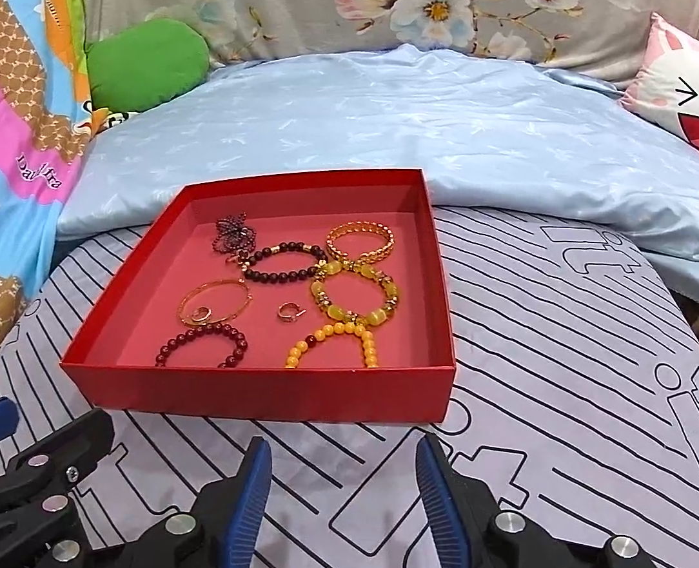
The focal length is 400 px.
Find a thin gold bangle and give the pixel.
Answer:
(215, 301)

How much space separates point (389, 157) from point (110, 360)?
342 millimetres

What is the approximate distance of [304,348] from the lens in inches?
10.16

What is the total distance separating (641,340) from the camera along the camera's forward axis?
248mm

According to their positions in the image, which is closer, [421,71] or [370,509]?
[370,509]

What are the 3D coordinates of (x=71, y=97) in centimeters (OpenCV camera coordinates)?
(-54.7, -40.8, 60.1)

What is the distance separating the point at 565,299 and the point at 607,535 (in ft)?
0.612

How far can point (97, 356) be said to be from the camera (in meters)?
0.244

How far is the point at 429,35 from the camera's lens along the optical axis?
3.064 feet

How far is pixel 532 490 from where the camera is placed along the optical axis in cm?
17.5

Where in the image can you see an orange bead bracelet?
(334,348)

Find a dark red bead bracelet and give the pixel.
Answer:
(206,346)

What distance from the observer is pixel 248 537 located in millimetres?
74

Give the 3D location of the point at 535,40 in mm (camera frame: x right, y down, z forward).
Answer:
(508, -703, 879)

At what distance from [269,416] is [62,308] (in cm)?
27.4

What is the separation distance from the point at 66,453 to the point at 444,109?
0.637 metres

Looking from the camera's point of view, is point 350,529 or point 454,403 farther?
point 454,403

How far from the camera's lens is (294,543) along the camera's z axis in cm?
16.5

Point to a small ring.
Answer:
(287, 311)

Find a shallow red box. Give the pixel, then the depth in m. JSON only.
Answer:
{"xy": [270, 396], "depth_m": 0.203}

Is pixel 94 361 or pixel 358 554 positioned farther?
pixel 94 361

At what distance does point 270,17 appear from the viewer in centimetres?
90.2
